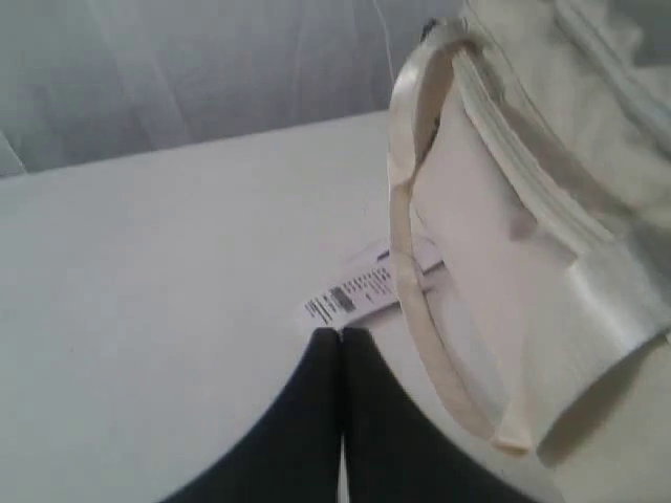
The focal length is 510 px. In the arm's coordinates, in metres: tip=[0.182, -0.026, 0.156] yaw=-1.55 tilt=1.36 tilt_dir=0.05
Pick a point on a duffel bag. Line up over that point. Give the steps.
Duffel bag: at (546, 199)
Going straight down, the gripper lands: below the picture
Error right in the picture: about 0.085 m
Error up in the picture: about 0.105 m
Picture right, in the arm's axes = (cos(yaw), sin(yaw)) = (cos(-1.55), sin(-1.55)) = (0.021, -1.000)
Picture up, in the arm's axes = (-sin(yaw), cos(yaw)) = (1.000, 0.021)
Move = error right * picture right + error up * picture up = 0.085 * (0.021, -1.000) + 0.105 * (1.000, 0.021) = (0.107, -0.083) m
Goal = tip + move = (0.182, -0.026) + (0.107, -0.083) = (0.289, -0.109) m
Distance to move = sqrt(0.107^2 + (-0.083)^2) = 0.135 m
Lined up before moving (within 0.02 m)? 0.135 >= 0.02, so no
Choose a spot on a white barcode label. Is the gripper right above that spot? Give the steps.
White barcode label: at (363, 284)
Going straight down, the gripper lands: below the picture
Error right in the picture: about 0.004 m
Error up in the picture: about 0.222 m
Picture right, in the arm's axes = (cos(yaw), sin(yaw)) = (cos(-1.55), sin(-1.55)) = (0.021, -1.000)
Picture up, in the arm's axes = (-sin(yaw), cos(yaw)) = (1.000, 0.021)
Move = error right * picture right + error up * picture up = 0.004 * (0.021, -1.000) + 0.222 * (1.000, 0.021) = (0.222, 0.001) m
Goal = tip + move = (0.182, -0.026) + (0.222, 0.001) = (0.404, -0.025) m
Distance to move = sqrt(0.222^2 + 0.001^2) = 0.222 m
Lined up (within 0.02 m)? 0.222 >= 0.02, so no
